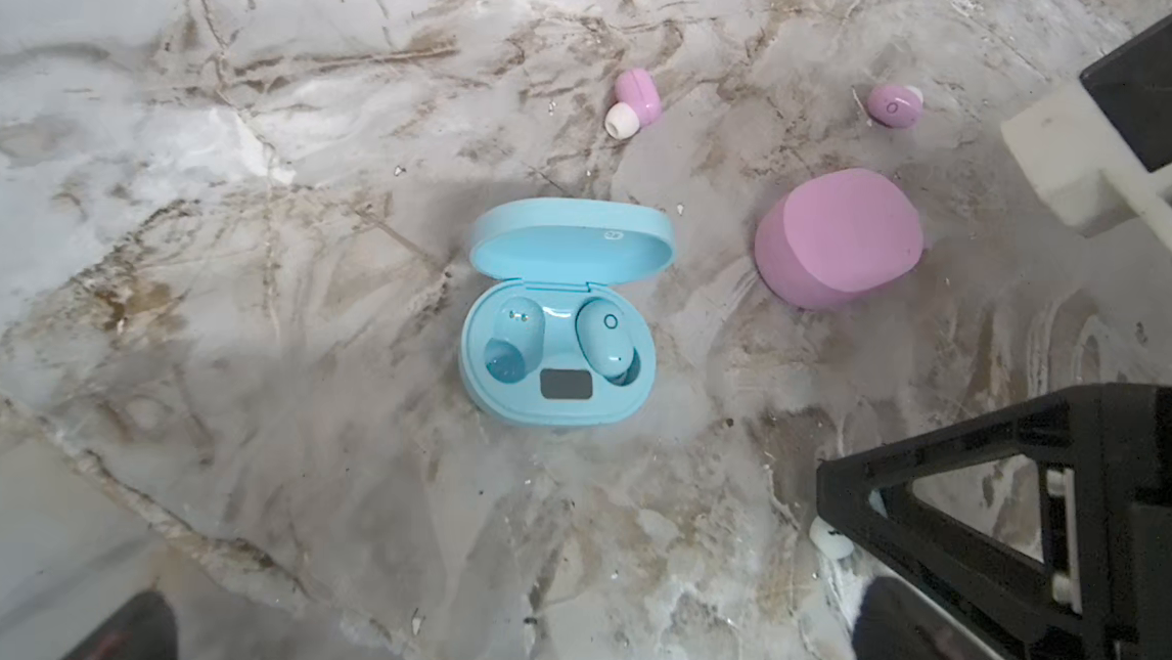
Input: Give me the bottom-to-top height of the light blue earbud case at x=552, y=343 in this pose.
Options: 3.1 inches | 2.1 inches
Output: 2.1 inches
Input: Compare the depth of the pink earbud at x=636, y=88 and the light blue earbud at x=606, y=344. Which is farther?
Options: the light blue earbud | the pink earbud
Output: the pink earbud
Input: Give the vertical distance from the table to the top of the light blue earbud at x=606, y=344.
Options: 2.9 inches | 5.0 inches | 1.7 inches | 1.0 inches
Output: 1.0 inches
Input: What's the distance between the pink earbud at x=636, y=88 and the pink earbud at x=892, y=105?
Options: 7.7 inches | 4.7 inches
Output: 4.7 inches
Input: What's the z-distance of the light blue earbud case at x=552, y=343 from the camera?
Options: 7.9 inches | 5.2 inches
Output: 7.9 inches
